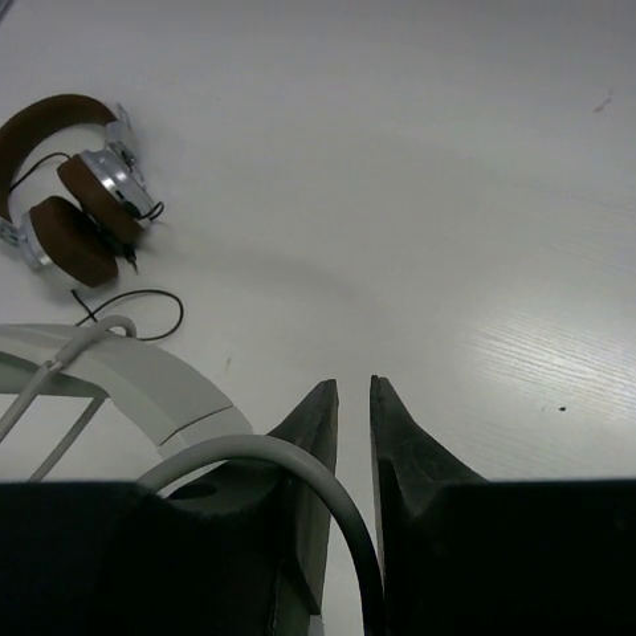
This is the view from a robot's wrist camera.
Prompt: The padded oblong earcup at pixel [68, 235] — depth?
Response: 15.9 in.

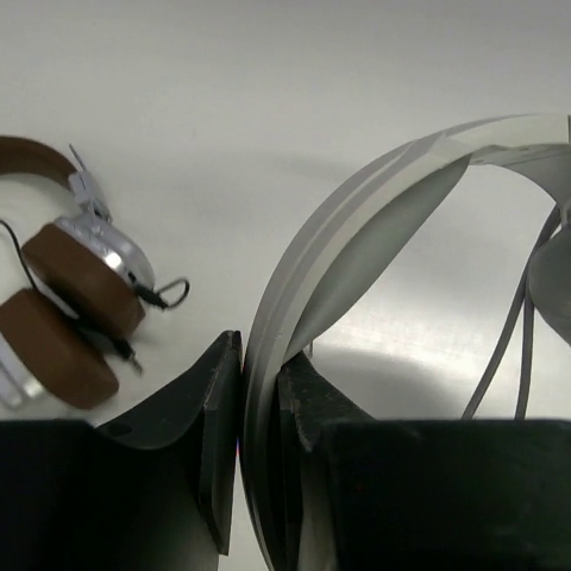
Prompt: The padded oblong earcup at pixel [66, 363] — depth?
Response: 9.2 in.

